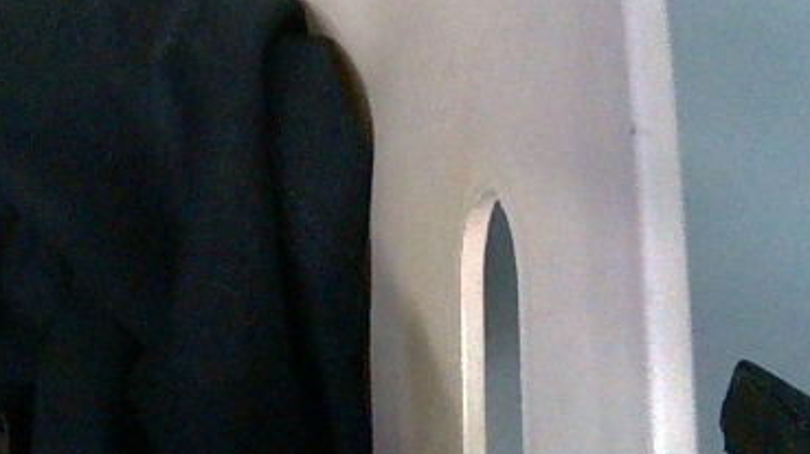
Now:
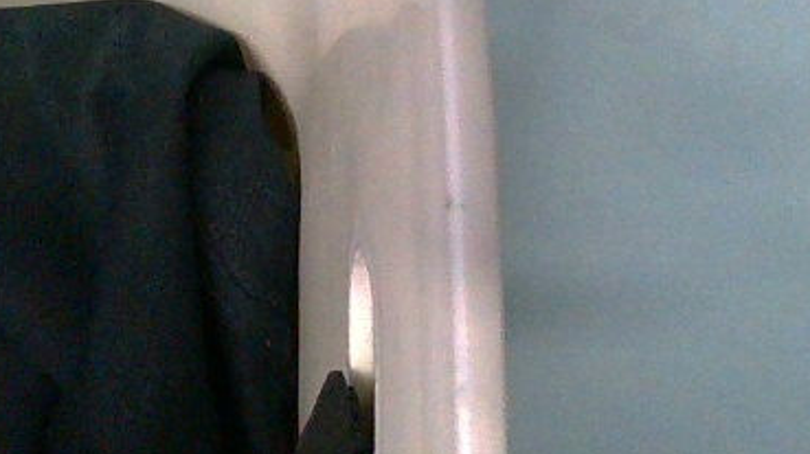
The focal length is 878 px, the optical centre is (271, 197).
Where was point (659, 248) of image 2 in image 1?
[773, 148]
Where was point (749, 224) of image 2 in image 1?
out of view
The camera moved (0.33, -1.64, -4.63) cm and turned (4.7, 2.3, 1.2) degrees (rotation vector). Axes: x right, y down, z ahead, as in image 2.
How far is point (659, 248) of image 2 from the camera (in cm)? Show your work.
In image 1: (773, 148)
Lens distortion: small
With the camera's turn undone = (773, 148) rotated by (-4.7, -2.3, -1.2) degrees = (726, 210)
Parallax in x = 726 - 659 = 67 px
Pixels from centre = 726 - 271 = 455 px
Depth = (focal length × move right - pixels from centre × move ahead) / parallax = (878 × 0.33 - 455 × (-4.63)) / 67 = (289.74 - (-2106.65)) / 67 = 2396.39 / 67 = 35.8 cm
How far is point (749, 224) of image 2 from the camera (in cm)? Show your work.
In image 1: out of view, so can't triangulate
Depth ≈ 35.1 cm
